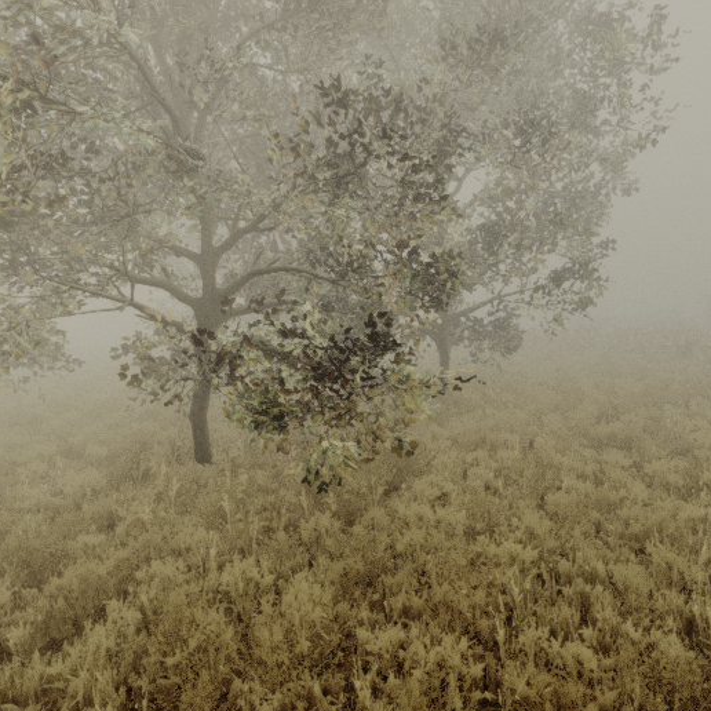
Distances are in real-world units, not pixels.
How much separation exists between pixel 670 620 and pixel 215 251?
811 centimetres

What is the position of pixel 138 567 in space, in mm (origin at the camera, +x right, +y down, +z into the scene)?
(-2669, 2595, 5739)

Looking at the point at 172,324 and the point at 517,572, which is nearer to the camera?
the point at 517,572

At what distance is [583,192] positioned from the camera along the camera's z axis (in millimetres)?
11861

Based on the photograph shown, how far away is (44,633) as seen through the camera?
4.60 m

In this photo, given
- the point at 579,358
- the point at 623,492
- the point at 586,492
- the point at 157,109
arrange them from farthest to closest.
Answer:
the point at 579,358 → the point at 157,109 → the point at 586,492 → the point at 623,492

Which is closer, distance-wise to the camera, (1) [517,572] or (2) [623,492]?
(1) [517,572]

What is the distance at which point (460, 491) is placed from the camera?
6.72 m

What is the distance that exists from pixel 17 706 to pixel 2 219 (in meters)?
4.28

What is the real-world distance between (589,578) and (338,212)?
540 cm

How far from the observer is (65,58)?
5.09 m

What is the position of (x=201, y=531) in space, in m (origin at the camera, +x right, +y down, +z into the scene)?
(-1.96, 2.24, 5.90)

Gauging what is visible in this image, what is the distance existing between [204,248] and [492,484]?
6670 millimetres

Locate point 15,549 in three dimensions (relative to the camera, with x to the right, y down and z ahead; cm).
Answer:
(-382, 217, 528)

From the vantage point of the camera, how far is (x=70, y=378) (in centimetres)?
1898

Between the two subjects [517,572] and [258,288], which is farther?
[258,288]

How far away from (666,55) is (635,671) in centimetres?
1165

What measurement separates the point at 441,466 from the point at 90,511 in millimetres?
5591

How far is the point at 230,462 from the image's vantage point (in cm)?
789

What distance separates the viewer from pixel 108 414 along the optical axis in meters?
13.3

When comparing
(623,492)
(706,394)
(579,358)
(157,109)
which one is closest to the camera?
(623,492)

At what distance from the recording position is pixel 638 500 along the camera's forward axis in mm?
6114

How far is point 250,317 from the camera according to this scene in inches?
989
